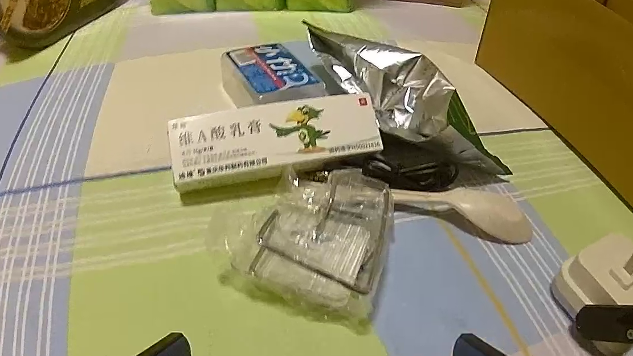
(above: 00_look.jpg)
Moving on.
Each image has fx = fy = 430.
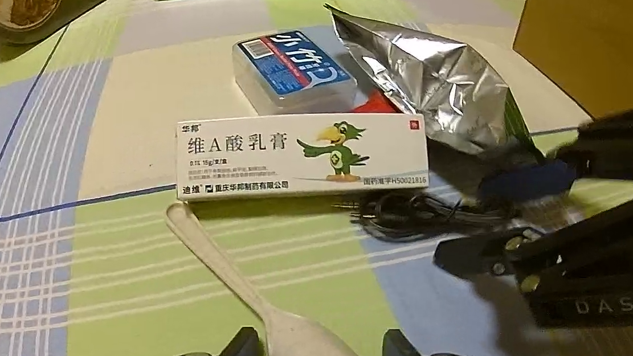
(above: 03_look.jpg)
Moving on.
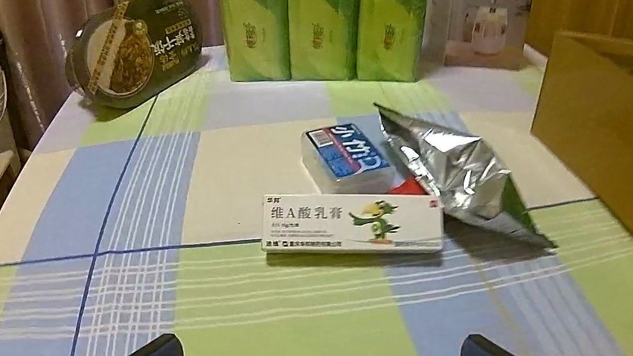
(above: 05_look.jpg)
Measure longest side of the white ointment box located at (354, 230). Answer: 12.1 cm
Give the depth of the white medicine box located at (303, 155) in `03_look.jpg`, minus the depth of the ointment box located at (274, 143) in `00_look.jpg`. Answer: -3.9 cm
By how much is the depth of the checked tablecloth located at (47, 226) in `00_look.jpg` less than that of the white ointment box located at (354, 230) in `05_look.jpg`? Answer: 6.9 cm
